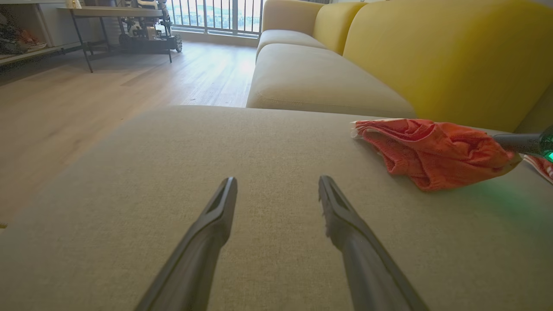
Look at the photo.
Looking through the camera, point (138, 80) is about 1.58 metres away.
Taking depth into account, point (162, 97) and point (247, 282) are 1.46 metres apart.
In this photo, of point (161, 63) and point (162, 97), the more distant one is point (161, 63).
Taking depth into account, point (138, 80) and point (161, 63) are 0.55 metres apart.
